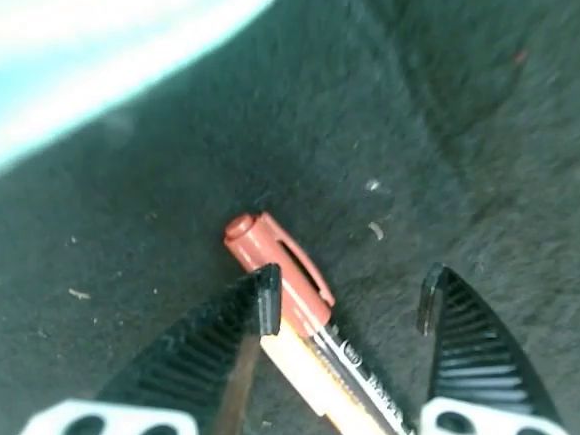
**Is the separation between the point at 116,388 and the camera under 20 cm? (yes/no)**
yes

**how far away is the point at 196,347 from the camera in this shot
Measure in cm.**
9.9 cm

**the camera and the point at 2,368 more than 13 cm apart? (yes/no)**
yes

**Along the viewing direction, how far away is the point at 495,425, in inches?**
2.9 in

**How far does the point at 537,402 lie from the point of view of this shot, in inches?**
3.2 in

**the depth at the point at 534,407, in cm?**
8.0 cm

